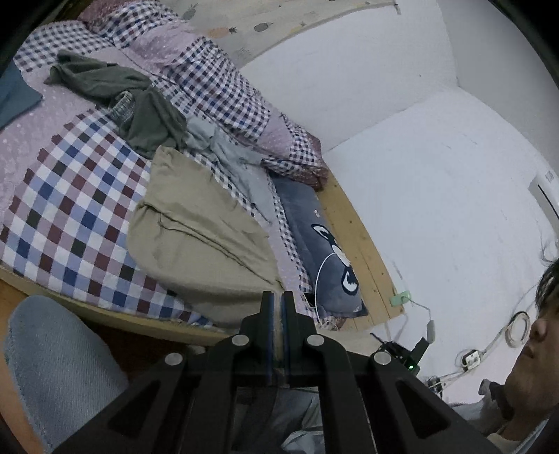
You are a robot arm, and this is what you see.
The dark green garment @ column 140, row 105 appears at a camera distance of 14.6 in.
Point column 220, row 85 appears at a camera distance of 32.9 in.
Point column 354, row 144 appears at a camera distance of 68.3 in.
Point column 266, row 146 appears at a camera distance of 46.3 in.
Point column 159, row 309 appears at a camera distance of 13.8 in.
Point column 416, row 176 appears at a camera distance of 50.9 in.
